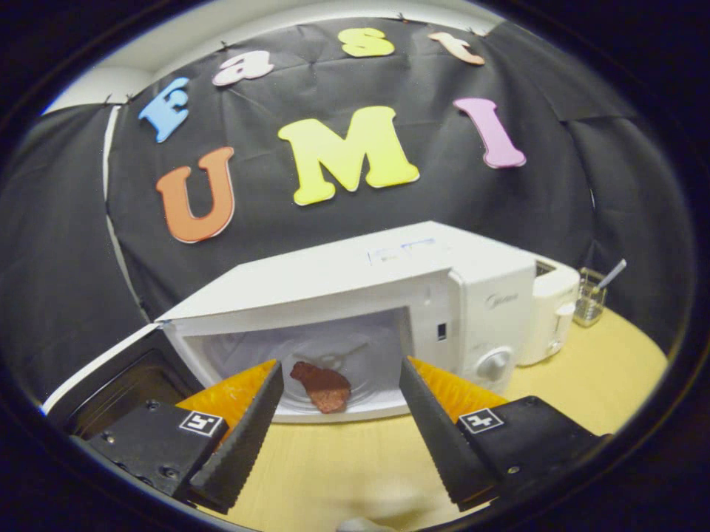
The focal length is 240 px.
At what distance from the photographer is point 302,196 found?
2.130ft

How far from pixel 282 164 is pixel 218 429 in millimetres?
729

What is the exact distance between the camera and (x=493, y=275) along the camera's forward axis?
0.559 feet

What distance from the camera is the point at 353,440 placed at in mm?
245

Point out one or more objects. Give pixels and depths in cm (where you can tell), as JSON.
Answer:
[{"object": "counter", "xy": [329, 473]}, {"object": "white toaster", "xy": [551, 310]}, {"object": "glass turntable", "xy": [359, 369]}, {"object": "utensil", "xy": [592, 295]}, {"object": "microwave oven", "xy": [373, 295], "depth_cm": 19.7}]

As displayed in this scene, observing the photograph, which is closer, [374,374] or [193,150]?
[374,374]

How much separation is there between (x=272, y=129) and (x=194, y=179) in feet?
1.046

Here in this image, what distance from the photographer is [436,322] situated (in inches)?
8.06

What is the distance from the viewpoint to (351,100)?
1.912 ft

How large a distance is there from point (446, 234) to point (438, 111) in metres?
0.586

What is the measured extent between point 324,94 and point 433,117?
0.358m

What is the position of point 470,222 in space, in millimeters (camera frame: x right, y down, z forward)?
(347, -150, 641)

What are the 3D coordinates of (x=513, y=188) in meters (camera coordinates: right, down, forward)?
(0.523, -0.285, 0.607)

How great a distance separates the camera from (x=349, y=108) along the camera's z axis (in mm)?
591

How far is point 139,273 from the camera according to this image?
0.649 meters

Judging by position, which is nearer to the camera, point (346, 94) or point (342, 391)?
point (342, 391)

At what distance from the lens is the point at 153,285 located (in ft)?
2.158

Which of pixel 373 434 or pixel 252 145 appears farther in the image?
pixel 252 145
